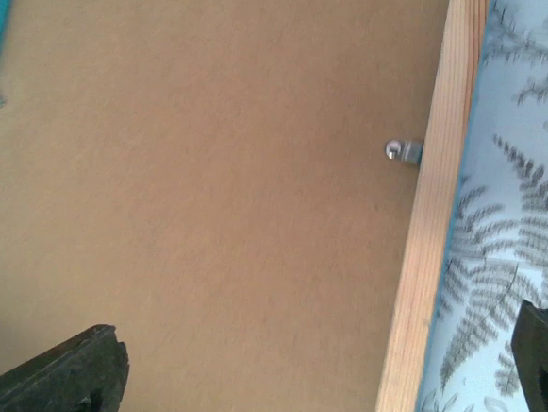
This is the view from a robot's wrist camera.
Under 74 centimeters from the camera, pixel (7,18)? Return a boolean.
True
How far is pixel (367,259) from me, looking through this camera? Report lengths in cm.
17.6 centimeters.
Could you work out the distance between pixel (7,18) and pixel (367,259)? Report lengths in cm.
33.2 centimeters.
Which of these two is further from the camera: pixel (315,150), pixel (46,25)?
Pixel (46,25).
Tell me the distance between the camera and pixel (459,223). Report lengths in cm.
16.0 centimeters.
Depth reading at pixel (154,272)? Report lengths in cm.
23.1 centimeters.
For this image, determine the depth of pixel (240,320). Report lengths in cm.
20.2 centimeters.
